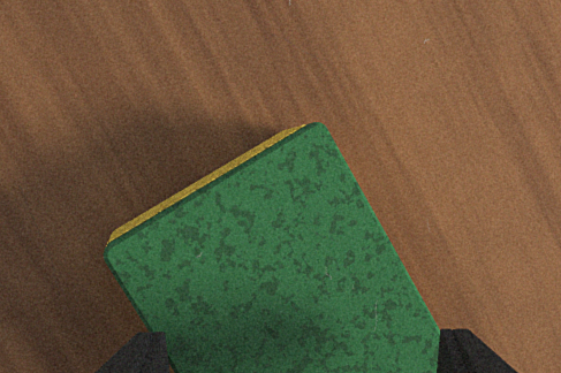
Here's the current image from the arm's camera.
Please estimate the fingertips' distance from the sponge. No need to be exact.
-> 14 millimeters.
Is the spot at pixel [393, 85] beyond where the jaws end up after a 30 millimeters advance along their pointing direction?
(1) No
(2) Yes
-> 2
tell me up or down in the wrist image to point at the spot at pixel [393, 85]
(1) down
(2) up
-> 2
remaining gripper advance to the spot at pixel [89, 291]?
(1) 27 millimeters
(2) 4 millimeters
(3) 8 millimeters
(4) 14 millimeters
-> 1
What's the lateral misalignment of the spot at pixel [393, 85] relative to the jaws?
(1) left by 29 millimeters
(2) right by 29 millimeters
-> 2
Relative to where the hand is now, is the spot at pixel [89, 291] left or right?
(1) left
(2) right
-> 1
